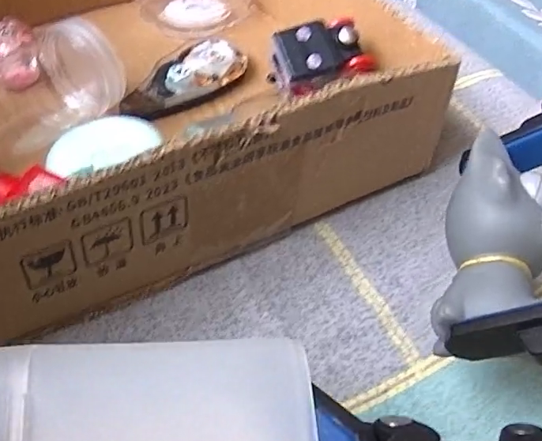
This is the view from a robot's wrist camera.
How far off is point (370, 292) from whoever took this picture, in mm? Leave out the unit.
266
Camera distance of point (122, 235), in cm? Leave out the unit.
21.4
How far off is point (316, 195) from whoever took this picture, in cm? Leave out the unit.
27.2
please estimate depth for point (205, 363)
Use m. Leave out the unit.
0.128
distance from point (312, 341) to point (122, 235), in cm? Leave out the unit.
9.1
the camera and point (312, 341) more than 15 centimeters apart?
yes
